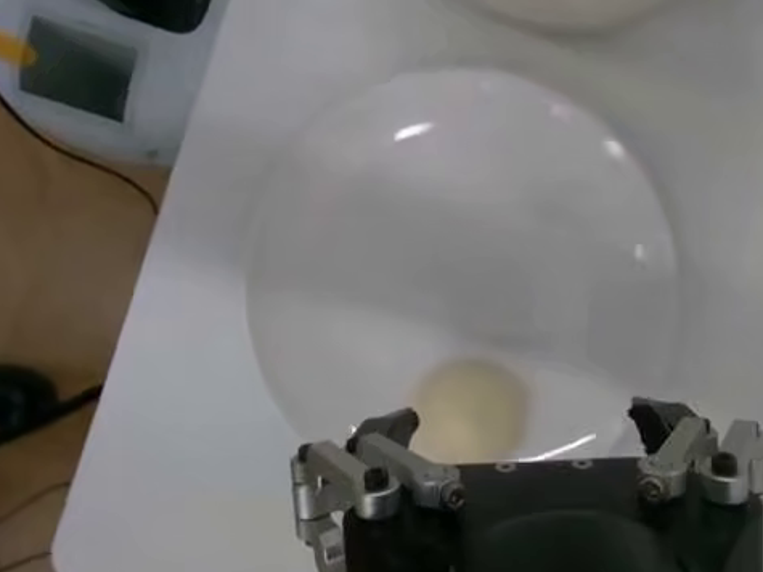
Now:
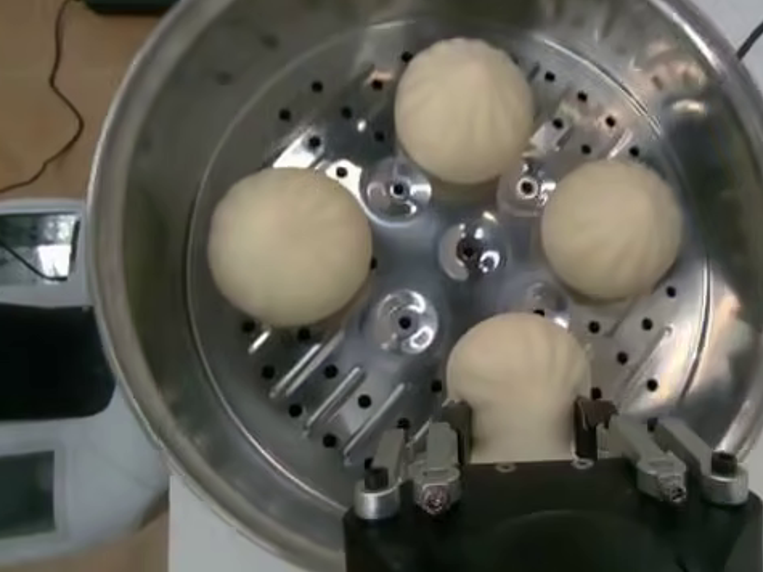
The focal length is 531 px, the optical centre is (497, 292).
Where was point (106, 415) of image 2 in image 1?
[188, 38]
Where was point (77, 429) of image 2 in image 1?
[162, 40]
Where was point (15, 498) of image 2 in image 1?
[97, 78]
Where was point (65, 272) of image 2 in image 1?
out of view
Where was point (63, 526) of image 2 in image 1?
[130, 119]
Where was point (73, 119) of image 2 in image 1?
out of view
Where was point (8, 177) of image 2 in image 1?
out of view
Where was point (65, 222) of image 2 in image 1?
out of view
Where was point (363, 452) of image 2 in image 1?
out of view
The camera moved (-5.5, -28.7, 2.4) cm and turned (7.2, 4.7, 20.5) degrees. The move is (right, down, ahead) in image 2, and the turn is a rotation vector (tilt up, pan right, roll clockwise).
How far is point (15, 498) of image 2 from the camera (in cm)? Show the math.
Same point in image 1: (97, 78)
Lens distortion: small
With the camera's turn undone = (97, 78) rotated by (-7.2, -4.7, -20.5) degrees = (-5, 304)
Disparity in y = 304 - 498 = -194 px
Pixels from centre = 304 - 292 = 12 px
Depth = (focal length × move down - pixels from centre × move ahead) / disparity = (531 × (-28.7) - 12 × 2.4) / (-194) = (-15239.7 - 28.8) / (-194) = -15268.5 / (-194) = 78.7 cm
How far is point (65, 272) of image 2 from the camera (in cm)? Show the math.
Same point in image 1: out of view, so can't triangulate
Depth by eye ≈ 88.0 cm
